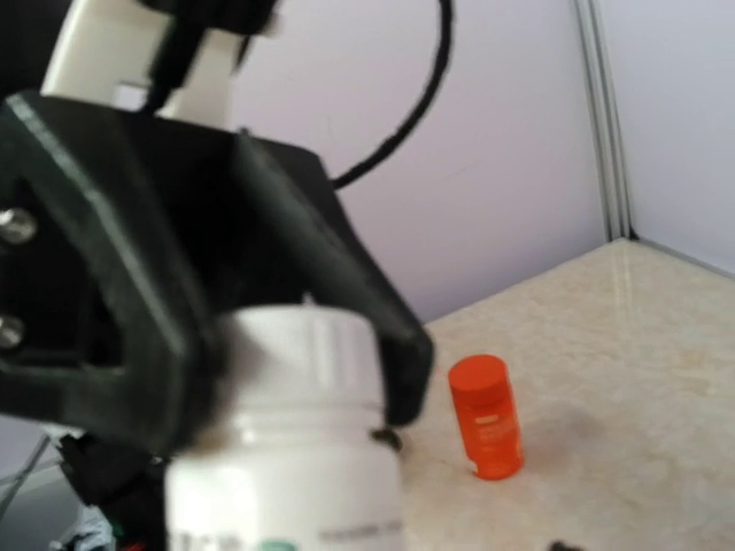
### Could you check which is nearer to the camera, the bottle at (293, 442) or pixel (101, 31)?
bottle at (293, 442)

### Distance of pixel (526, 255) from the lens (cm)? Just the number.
88.7

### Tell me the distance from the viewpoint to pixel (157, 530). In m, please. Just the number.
0.535

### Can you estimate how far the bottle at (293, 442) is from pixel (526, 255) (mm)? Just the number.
863

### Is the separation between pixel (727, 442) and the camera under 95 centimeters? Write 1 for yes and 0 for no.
1

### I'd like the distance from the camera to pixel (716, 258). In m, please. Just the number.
0.750

